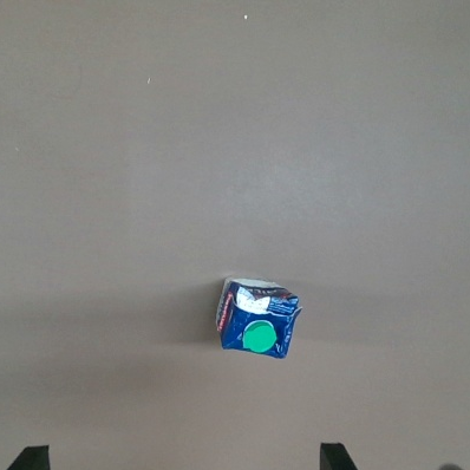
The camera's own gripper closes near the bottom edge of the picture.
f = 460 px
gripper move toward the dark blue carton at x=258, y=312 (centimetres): right: 5.5, then up: 0.1, then forward: 28.4
